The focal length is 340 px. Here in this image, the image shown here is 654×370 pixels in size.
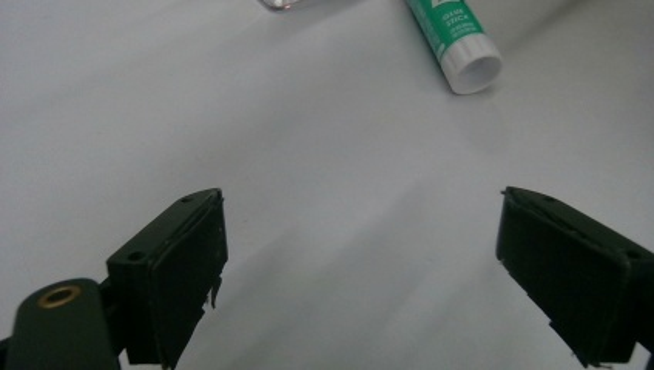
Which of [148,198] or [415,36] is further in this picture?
[415,36]

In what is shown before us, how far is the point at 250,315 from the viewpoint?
115mm

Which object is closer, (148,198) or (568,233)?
(568,233)

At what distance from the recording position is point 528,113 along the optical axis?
0.542ft

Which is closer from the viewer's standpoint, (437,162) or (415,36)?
(437,162)

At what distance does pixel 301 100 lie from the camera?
0.165 m

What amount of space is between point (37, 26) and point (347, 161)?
0.193m

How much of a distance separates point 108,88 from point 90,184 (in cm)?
5.6

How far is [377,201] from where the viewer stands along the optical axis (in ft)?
0.455

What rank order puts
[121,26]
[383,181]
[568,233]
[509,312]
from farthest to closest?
[121,26] → [383,181] → [509,312] → [568,233]

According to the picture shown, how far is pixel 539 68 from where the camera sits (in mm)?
182

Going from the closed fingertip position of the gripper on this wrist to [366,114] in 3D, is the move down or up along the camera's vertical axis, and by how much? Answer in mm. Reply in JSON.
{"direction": "up", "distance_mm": 41}

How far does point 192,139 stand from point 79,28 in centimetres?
11.0

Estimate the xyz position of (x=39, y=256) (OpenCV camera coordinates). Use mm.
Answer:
(-107, 27, 124)

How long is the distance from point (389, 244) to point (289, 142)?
63 mm

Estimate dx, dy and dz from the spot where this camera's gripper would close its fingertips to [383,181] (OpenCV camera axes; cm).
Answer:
(1.4, -0.9, 3.0)

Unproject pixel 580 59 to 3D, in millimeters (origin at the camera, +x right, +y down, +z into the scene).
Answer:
(142, -71, 187)

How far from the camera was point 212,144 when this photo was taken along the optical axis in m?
0.151

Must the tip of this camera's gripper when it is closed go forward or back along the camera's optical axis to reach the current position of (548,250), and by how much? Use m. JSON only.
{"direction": "back", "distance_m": 0.038}

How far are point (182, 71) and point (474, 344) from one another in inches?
7.04

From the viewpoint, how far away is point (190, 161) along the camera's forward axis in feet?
0.479

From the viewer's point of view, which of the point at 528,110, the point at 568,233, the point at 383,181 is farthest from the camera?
the point at 528,110

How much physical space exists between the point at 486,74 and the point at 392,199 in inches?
3.14

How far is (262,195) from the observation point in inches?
5.46

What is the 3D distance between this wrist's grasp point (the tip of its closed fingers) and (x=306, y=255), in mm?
29

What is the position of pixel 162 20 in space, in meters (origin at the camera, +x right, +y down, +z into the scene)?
(-0.096, -0.096, 0.193)

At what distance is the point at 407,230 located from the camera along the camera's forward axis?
13.2cm
